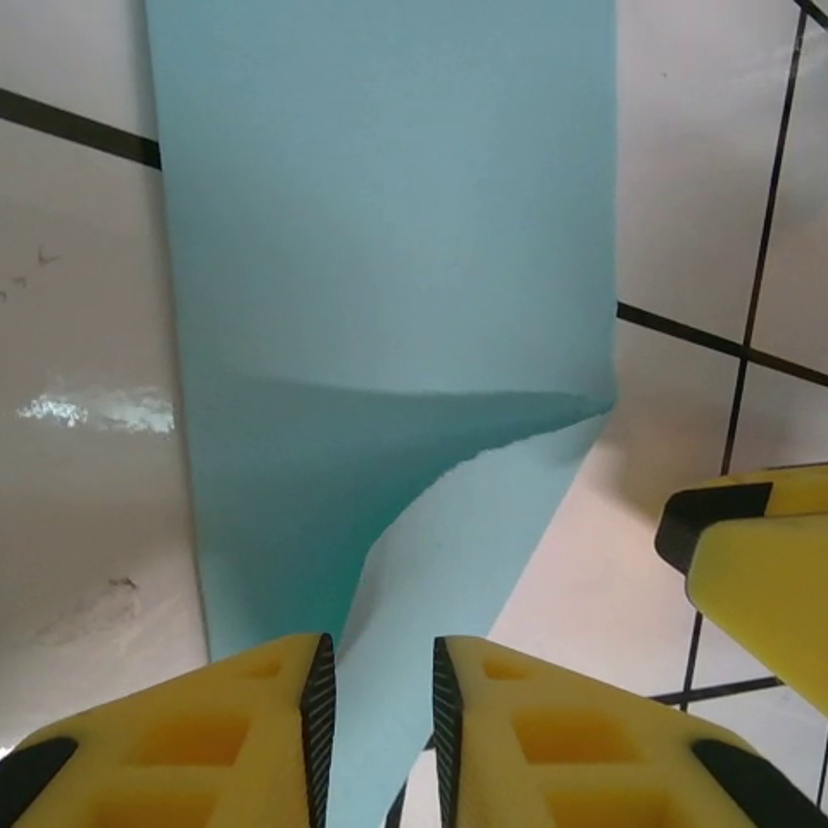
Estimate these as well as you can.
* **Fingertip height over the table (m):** 0.033
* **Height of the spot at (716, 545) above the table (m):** 0.043
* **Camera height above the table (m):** 0.108
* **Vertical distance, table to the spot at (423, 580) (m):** 0.000
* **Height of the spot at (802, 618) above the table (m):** 0.059
